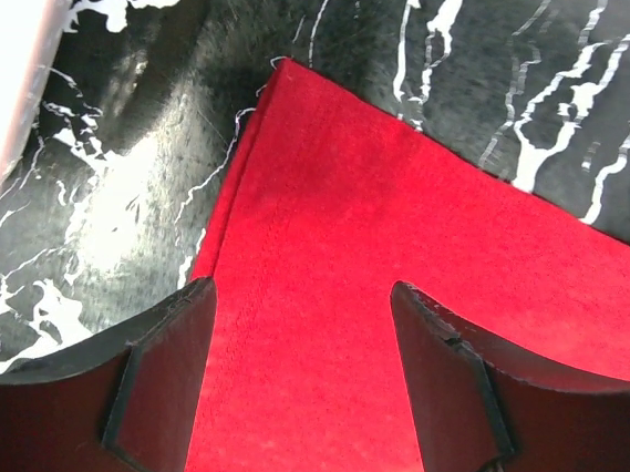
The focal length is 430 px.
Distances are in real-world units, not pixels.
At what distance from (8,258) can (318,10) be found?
0.493 feet

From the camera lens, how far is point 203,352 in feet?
0.434

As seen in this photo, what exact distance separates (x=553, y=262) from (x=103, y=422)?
19.3 centimetres

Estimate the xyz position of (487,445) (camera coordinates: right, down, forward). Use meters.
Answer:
(0.029, 0.036, 0.073)

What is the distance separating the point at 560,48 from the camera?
15.5 centimetres

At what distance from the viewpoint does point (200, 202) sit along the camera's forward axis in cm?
16.6

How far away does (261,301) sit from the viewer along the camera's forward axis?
189 mm

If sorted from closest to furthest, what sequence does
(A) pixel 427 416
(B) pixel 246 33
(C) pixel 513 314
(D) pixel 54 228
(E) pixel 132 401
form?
(E) pixel 132 401 < (A) pixel 427 416 < (B) pixel 246 33 < (D) pixel 54 228 < (C) pixel 513 314

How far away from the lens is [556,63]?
15.7 centimetres

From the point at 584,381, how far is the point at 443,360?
33 mm

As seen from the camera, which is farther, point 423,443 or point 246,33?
point 246,33

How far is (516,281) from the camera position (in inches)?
7.86

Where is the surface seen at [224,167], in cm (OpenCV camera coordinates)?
(-3.4, -2.5, 16.1)

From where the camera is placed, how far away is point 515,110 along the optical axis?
0.537 ft

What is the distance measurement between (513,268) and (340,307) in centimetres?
8.0

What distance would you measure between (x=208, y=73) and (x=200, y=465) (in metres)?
0.201

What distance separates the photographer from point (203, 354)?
0.434 feet

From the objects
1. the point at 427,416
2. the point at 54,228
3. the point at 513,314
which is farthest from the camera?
the point at 513,314

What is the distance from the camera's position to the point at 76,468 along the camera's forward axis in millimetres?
64

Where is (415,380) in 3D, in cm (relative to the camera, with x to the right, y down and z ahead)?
(2.8, 4.0, 12.0)

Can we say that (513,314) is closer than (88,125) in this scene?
No

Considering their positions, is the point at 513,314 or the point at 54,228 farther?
the point at 513,314

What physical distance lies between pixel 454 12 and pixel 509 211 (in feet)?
0.272
